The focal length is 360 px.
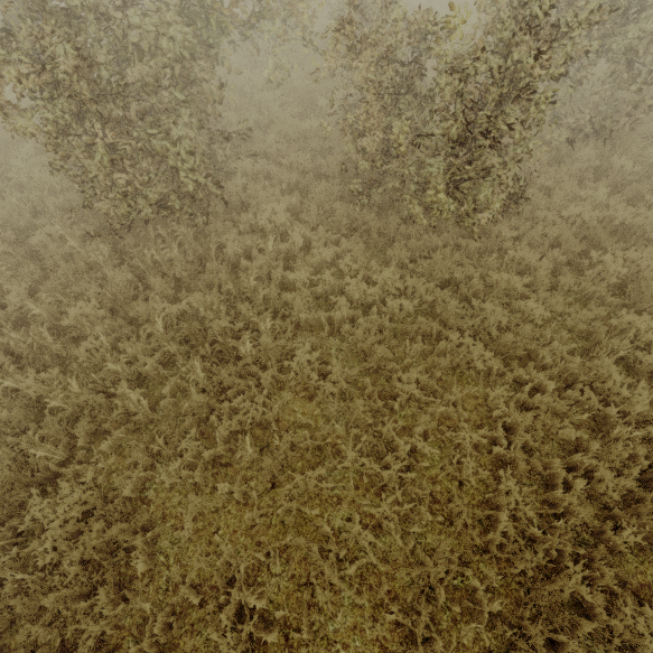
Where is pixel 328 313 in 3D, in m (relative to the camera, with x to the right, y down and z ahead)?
(0.03, -0.22, 6.01)

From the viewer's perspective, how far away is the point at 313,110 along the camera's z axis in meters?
10.2

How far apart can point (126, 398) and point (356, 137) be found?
20.6 feet

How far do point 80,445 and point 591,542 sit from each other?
677 cm

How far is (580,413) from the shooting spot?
5276 millimetres

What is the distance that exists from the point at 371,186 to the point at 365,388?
444cm

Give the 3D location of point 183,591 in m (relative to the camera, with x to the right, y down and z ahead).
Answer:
(-1.60, 2.95, 3.93)

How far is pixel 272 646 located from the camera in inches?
152

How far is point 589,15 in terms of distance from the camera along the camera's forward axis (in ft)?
13.8

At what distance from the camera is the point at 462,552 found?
171 inches

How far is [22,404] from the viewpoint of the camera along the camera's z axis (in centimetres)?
515

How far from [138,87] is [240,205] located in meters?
2.55

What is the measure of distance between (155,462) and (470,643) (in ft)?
13.7

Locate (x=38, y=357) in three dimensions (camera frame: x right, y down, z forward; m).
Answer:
(-4.39, 0.48, 5.42)

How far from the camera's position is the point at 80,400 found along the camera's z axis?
493cm

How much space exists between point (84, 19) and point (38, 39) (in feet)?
8.92

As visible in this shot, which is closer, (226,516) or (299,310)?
(226,516)

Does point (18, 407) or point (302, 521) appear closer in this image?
point (302, 521)

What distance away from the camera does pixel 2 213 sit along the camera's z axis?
23.0ft

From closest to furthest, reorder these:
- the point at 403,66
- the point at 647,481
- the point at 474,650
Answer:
the point at 474,650 → the point at 647,481 → the point at 403,66

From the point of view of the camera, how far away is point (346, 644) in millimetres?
3873

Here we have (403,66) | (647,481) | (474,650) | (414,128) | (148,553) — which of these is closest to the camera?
(474,650)

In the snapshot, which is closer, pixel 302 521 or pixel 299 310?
pixel 302 521
